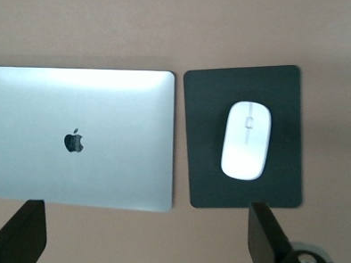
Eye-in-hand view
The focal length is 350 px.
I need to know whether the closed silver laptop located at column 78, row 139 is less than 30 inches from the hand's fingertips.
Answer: yes
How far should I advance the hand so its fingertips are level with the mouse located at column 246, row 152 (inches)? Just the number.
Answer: 12.4
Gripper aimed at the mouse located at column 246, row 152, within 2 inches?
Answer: no
